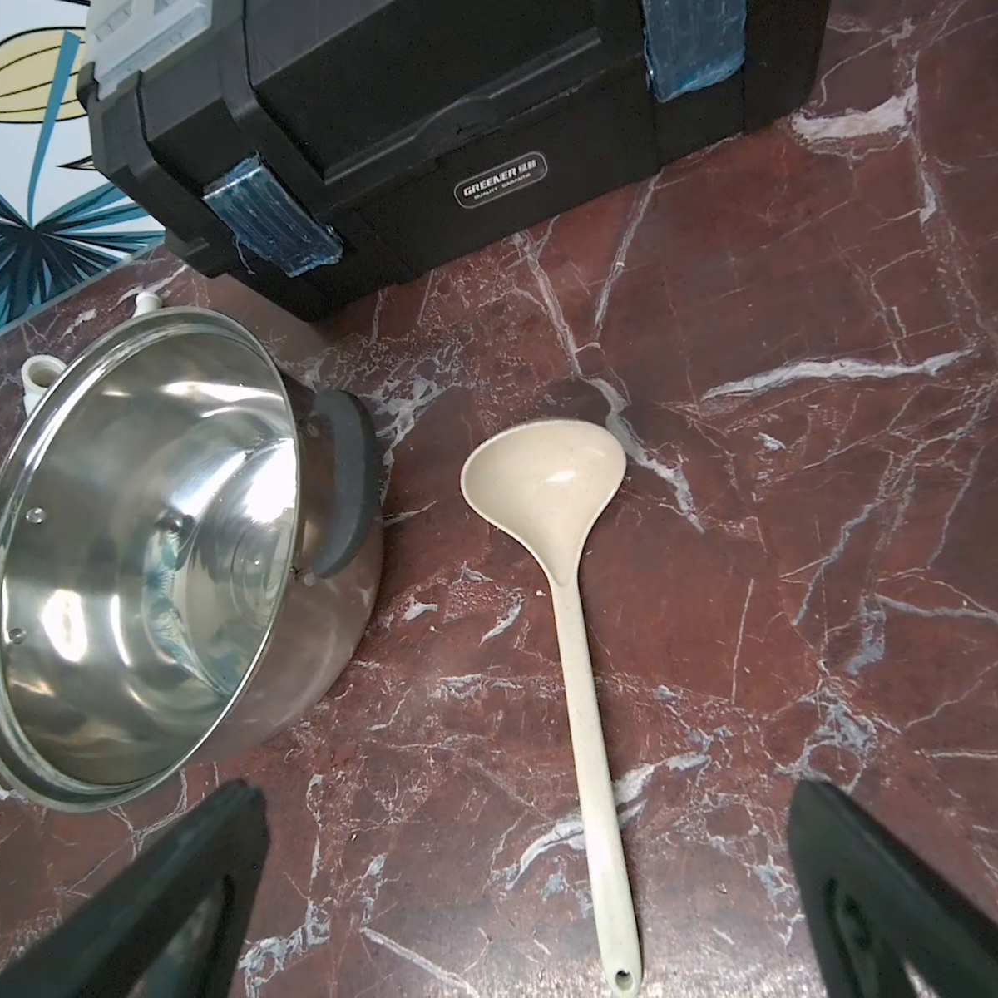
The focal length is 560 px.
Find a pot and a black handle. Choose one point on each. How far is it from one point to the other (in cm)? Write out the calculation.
Pot: at (175, 559), depth ≈ 43.6 cm
Black handle: at (353, 514), depth ≈ 24.9 cm
Offset in the image plane ≈ 19.7 cm
Depth offset = 43.6 − 24.9 = 18.7 cm
Total distance = √(offset in the image plane² + depth offset²) = √(19.7² + 18.7²) = 27.2 cm
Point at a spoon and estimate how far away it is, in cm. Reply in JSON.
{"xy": [541, 476], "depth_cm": 31.6}
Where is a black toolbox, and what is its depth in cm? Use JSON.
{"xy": [380, 133], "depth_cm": 30.9}
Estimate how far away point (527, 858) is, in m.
0.308
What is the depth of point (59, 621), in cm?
37.4
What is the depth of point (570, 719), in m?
0.301
